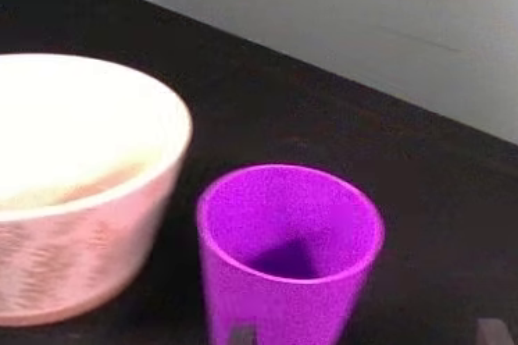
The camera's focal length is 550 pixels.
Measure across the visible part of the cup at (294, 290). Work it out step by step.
Physical span: about 5.9 cm
Edges: (200, 248), (349, 316)
Span in the image = sqrt((349 - 200)^2 + (316 - 248)^2) = 164 px
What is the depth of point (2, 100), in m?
0.275
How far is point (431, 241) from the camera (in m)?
0.327
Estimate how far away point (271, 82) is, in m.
0.462
